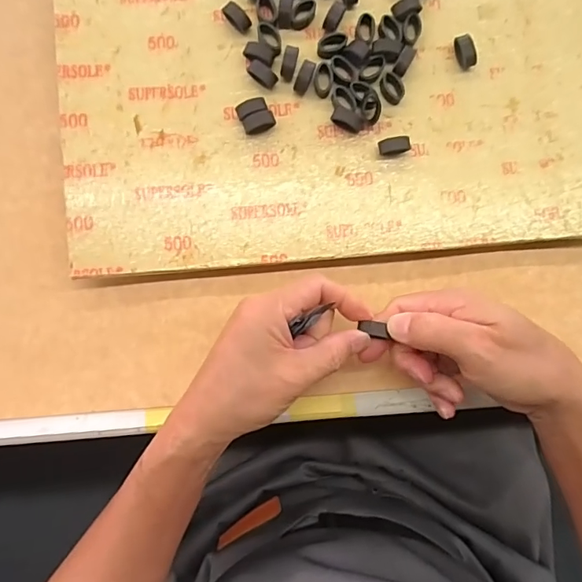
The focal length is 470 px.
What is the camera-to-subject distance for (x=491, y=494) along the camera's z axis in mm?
477

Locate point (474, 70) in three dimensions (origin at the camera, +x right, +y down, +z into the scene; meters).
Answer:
(0.134, -0.161, 0.346)

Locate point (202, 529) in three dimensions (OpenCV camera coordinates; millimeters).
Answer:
(-86, 233, 461)

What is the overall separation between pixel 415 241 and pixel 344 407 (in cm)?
12.8

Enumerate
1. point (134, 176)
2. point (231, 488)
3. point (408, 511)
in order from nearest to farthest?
point (134, 176) < point (408, 511) < point (231, 488)

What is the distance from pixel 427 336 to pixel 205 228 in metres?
0.165

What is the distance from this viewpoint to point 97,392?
333mm

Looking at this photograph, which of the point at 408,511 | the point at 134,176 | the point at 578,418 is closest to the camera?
the point at 578,418

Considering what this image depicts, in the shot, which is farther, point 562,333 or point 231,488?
point 231,488

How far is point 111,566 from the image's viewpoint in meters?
0.279

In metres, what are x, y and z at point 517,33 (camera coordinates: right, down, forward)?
(0.168, -0.190, 0.349)

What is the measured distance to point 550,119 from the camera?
34.4 centimetres

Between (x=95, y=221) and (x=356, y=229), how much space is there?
0.594 ft

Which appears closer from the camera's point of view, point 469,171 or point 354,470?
point 469,171

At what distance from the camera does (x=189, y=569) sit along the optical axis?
453 millimetres

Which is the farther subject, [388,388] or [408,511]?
[408,511]

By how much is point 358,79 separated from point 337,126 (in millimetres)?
37

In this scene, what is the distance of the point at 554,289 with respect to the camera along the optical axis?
1.122 feet

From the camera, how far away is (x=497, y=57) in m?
0.348

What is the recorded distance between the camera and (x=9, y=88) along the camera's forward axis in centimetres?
35.1

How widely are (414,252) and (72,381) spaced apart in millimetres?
257

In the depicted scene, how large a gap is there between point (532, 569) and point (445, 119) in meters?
0.418

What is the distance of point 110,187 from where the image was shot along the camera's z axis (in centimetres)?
32.7
